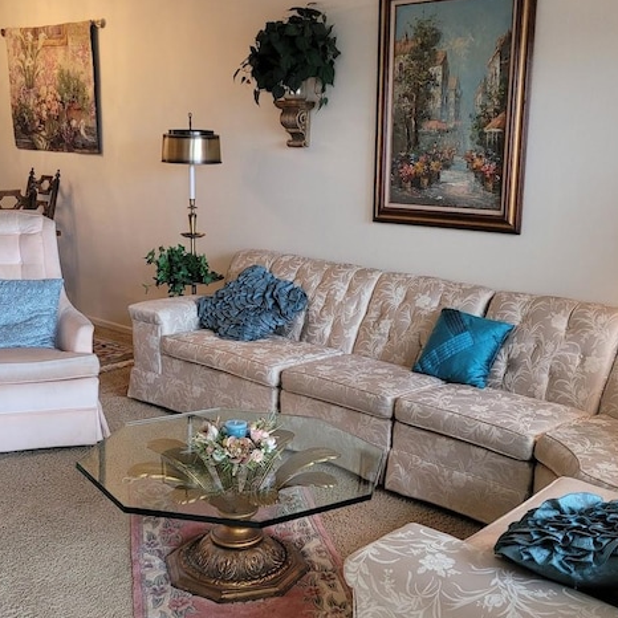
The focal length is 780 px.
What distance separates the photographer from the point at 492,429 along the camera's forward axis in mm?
2899

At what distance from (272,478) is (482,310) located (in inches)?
60.5

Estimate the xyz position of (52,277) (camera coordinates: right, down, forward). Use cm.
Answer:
(-136, -17, 413)

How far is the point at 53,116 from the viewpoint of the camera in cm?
600

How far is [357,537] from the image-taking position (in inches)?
115

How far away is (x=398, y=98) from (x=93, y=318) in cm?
323

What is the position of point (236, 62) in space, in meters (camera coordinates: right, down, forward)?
(-0.44, -1.50, 4.72)

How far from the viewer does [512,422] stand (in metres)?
2.92

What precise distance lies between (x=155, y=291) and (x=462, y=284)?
8.39 feet

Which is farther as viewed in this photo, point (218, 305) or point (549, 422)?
point (218, 305)

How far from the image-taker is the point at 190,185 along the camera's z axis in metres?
4.98

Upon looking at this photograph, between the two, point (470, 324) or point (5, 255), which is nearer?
point (470, 324)

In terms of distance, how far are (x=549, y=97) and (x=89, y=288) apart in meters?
3.91

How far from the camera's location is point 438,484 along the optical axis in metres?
3.09

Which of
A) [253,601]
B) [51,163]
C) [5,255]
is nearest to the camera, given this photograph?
[253,601]

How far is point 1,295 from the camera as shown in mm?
3860

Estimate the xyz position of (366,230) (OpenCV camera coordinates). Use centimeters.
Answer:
(32, -43, 427)

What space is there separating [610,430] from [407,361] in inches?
43.2

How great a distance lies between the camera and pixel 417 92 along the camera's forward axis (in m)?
3.90

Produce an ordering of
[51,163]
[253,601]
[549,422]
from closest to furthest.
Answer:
1. [253,601]
2. [549,422]
3. [51,163]

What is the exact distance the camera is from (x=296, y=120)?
14.0 ft

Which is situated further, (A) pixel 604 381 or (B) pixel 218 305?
(B) pixel 218 305

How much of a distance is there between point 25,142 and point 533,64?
4357mm
